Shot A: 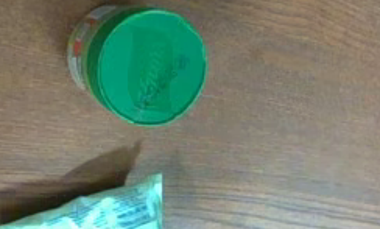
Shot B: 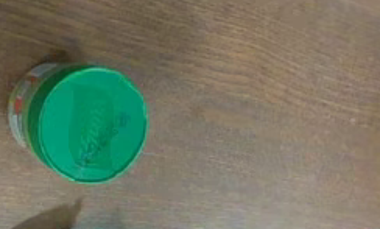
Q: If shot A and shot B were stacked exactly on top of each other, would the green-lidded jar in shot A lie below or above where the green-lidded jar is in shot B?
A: above
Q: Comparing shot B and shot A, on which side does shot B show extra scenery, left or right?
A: right
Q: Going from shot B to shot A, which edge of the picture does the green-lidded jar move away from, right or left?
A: left
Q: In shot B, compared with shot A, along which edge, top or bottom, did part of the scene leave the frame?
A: bottom
